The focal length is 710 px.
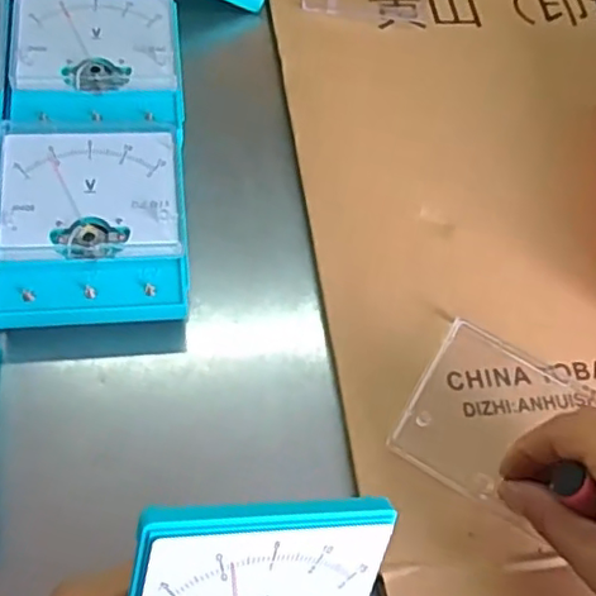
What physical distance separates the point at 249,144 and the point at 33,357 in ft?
0.620

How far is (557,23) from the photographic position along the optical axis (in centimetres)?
52.0

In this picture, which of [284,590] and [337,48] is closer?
[284,590]

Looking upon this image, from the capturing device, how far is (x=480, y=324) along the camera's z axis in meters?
0.399

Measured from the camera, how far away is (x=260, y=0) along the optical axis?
0.494 meters

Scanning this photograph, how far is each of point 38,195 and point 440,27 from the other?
0.305 m

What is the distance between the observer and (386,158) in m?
0.445

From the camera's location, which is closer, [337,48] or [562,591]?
[562,591]

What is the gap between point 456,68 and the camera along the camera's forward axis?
491mm

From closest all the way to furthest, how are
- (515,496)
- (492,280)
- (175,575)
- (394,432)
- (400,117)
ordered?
1. (175,575)
2. (515,496)
3. (394,432)
4. (492,280)
5. (400,117)

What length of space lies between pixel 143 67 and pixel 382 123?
6.11 inches

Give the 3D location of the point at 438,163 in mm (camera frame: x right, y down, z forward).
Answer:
(87, -84, 449)

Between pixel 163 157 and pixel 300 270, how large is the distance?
10.1 cm

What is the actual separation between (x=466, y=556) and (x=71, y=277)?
23.7 cm

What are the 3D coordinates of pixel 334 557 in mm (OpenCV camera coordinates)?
(13, 97, 265)

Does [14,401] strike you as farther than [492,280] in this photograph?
No

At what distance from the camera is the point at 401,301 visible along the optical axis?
40.0 cm

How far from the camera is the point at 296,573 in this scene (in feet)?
0.861

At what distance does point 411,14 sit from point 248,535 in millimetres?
394

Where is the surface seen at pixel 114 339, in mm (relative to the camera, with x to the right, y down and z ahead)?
(-100, 23, 376)

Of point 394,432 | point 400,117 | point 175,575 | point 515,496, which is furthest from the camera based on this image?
point 400,117

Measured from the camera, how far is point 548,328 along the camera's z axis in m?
0.402

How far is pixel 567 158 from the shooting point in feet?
1.525
